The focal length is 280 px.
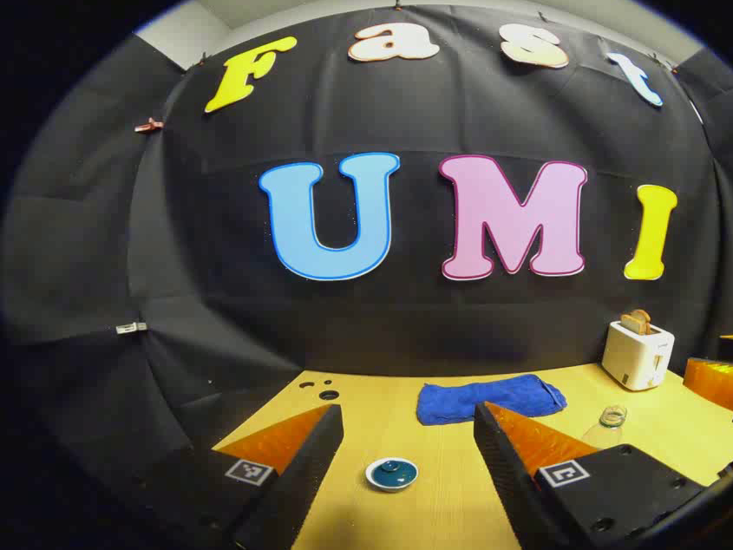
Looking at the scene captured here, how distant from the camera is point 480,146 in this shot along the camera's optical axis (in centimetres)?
52.2

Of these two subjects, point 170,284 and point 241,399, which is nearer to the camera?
point 170,284

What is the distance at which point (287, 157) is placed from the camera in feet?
2.007

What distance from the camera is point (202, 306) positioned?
755 millimetres

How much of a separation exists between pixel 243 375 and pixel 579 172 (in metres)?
1.154

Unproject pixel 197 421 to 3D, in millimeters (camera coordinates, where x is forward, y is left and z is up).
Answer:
(676, 587, -534)

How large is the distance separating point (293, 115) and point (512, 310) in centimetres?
78.2

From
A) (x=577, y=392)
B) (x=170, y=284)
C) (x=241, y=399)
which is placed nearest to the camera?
(x=577, y=392)

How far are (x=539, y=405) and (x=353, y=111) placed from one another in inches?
35.08

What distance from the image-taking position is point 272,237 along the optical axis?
2.153 ft

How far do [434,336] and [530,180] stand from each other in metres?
0.487

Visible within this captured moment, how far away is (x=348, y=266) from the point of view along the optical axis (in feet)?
2.086

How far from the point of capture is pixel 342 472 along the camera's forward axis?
14.81 inches

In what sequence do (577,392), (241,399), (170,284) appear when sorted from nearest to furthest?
(577,392)
(170,284)
(241,399)

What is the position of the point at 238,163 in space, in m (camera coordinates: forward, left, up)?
(0.635, 0.350, 0.335)

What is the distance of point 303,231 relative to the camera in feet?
2.079

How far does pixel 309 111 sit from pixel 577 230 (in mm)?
736

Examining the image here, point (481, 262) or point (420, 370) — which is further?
point (420, 370)

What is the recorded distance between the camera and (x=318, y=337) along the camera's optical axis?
0.733 m

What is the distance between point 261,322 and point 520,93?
0.980m

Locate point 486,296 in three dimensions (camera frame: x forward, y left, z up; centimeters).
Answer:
(60.3, -27.8, -5.6)

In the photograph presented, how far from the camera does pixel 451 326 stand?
0.641 metres
